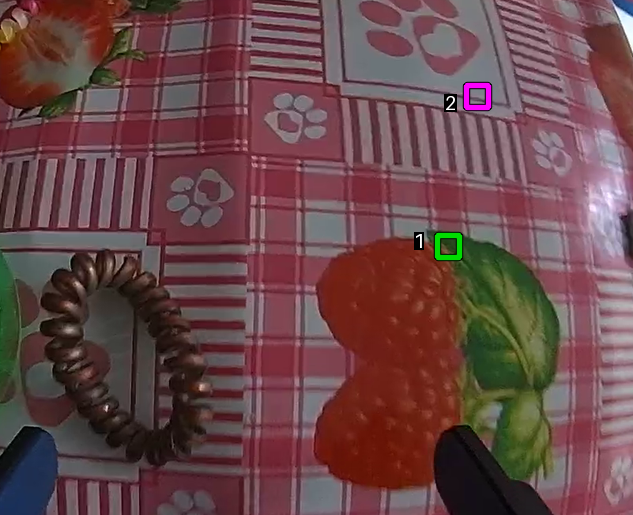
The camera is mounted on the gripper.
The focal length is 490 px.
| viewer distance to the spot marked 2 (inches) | 6.6 |
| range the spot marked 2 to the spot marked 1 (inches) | 2.4 |
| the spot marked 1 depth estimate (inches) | 6.0 |
